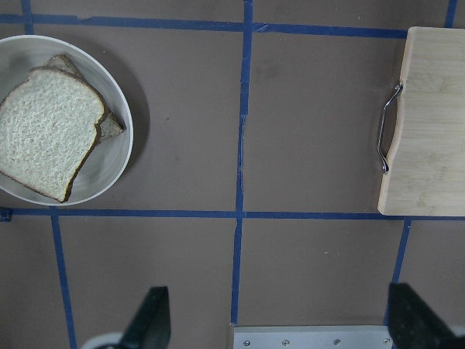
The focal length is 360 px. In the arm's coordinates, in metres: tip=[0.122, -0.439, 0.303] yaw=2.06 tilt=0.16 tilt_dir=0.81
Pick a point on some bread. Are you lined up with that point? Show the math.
Bread: pixel (52, 114)
Going straight down, the gripper lands at: (246, 145)
Error right in the image ~ -0.215 m
Error up in the image ~ 0.050 m
Image right, in the arm's axes = (cos(yaw), sin(yaw)) = (cos(2.06), sin(2.06)) = (-0.470, 0.883)
Image up, in the arm's axes = (-sin(yaw), cos(yaw)) = (-0.883, -0.470)
Move = error right * image right + error up * image up = -0.215 * (-0.470, 0.883) + 0.050 * (-0.883, -0.470) = (0.057, -0.213) m
Target = tip + move = (0.122, -0.439) + (0.057, -0.213) = (0.179, -0.652) m
Distance to move = sqrt(0.057**2 + (-0.213)**2) = 0.220 m
Lined up (within 0.02 m)? 0.220 >= 0.02, so no
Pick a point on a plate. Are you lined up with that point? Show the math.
Plate: pixel (25, 52)
Going straight down, the gripper lands at: (246, 145)
Error right in the image ~ -0.246 m
Error up in the image ~ 0.116 m
Image right, in the arm's axes = (cos(yaw), sin(yaw)) = (cos(2.06), sin(2.06)) = (-0.470, 0.883)
Image up, in the arm's axes = (-sin(yaw), cos(yaw)) = (-0.883, -0.470)
Move = error right * image right + error up * image up = -0.246 * (-0.470, 0.883) + 0.116 * (-0.883, -0.470) = (0.013, -0.272) m
Target = tip + move = (0.122, -0.439) + (0.013, -0.272) = (0.135, -0.711) m
Distance to move = sqrt(0.013**2 + (-0.272)**2) = 0.272 m
Lined up (within 0.02 m)? 0.272 >= 0.02, so no
